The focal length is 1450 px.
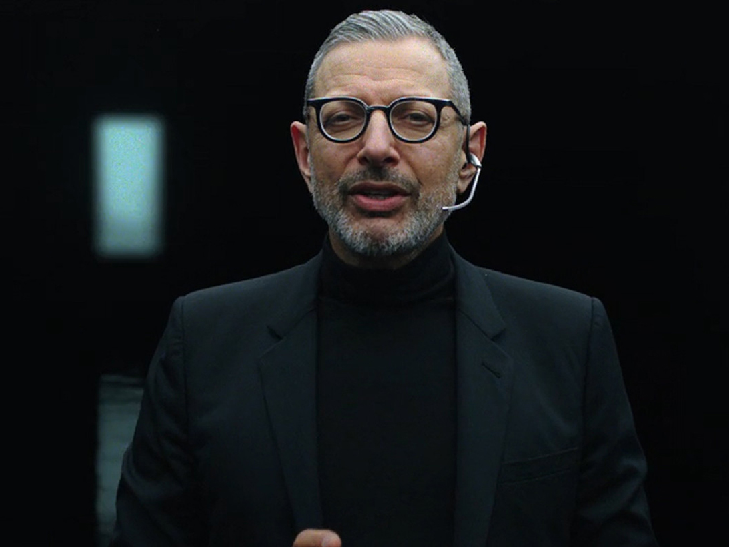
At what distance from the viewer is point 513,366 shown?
3052mm

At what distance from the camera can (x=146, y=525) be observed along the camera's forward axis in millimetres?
2975

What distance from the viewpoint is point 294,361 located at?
304 cm

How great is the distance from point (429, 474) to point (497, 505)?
0.16 metres

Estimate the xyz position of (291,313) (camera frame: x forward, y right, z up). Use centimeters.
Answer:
(312, -16, -9)

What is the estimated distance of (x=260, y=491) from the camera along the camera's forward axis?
2.93 meters

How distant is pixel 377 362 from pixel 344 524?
0.35m

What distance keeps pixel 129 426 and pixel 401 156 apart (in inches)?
66.0

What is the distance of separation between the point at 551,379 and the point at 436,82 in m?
0.68

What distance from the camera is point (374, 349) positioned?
10.1 ft

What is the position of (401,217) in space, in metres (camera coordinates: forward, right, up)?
(3.01, 0.08, 0.12)

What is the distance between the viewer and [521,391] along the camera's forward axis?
302cm

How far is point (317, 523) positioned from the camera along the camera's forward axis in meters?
2.90

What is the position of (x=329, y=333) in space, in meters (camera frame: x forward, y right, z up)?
(3.12, -0.07, -0.13)

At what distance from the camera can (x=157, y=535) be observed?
117 inches

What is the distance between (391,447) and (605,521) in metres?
0.47

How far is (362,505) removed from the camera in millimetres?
2969

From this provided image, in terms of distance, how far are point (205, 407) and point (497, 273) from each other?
732 mm
